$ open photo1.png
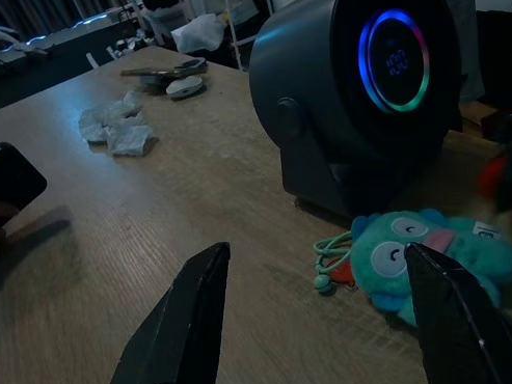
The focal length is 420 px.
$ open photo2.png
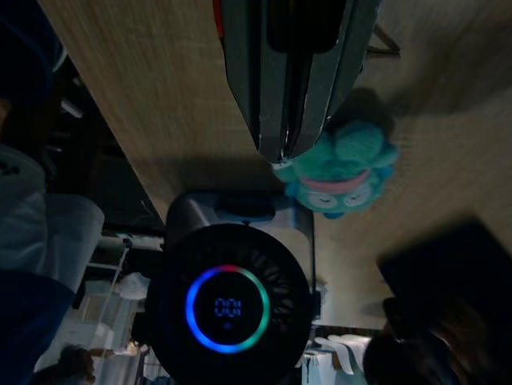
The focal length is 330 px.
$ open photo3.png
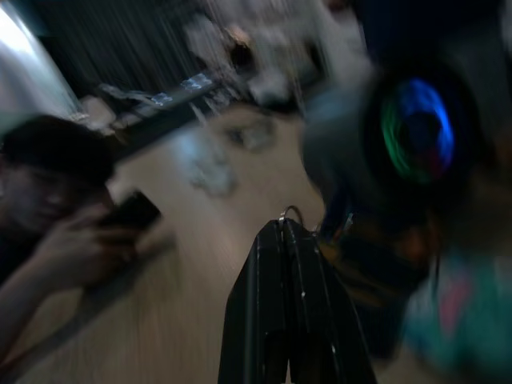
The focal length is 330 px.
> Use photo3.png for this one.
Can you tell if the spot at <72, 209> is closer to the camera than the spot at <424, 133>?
No.
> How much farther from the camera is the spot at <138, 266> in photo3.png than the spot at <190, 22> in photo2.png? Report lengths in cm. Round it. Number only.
24
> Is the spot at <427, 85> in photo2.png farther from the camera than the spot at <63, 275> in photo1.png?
No.
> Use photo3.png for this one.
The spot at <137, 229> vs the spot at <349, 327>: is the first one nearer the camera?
No.
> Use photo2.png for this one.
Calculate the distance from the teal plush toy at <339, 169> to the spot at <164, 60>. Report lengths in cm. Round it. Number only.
16
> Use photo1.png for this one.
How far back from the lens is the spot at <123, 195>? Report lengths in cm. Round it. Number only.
46
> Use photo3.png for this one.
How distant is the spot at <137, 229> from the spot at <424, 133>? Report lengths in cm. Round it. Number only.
38
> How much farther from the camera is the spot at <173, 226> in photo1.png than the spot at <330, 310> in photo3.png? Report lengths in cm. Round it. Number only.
32
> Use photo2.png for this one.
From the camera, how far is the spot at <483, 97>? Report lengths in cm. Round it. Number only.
26
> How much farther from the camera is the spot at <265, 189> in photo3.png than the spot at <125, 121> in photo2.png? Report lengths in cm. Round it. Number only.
18
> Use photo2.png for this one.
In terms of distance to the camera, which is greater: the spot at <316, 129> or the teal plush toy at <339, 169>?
teal plush toy at <339, 169>
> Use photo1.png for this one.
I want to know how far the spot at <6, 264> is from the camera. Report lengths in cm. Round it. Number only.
42
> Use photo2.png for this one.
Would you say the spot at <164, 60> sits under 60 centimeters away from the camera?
Yes.
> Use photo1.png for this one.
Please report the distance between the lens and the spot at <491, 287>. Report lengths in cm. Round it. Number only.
22
